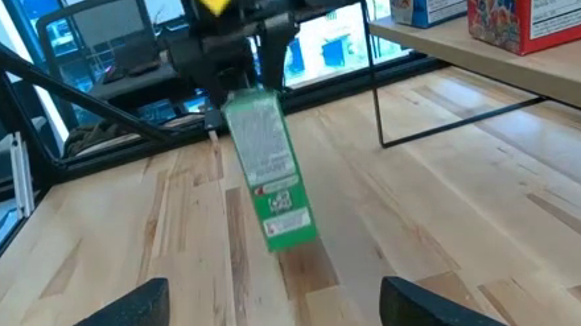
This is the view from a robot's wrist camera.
the green box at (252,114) up/down offset (gripper frame) = 20 millimeters up
forward gripper travel left to the green box = 215 millimeters
